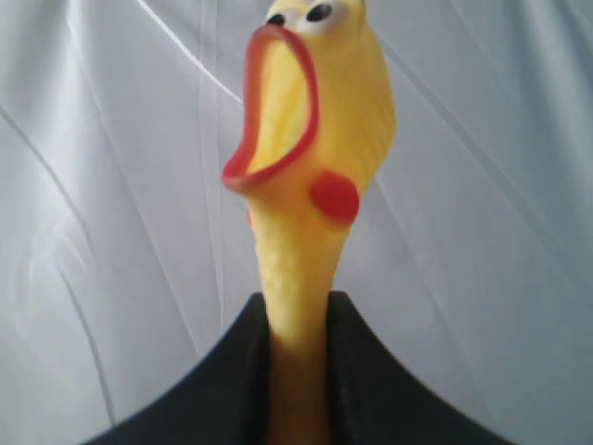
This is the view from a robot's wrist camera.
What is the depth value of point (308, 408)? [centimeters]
Roughly 9.8 cm.

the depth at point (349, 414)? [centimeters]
Roughly 7.1 cm.

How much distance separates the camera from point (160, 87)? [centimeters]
55.0 cm.

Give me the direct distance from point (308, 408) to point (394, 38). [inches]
26.1 in

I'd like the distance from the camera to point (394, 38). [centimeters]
Estimated at 68.0 cm.

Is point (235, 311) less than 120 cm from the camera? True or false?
True.

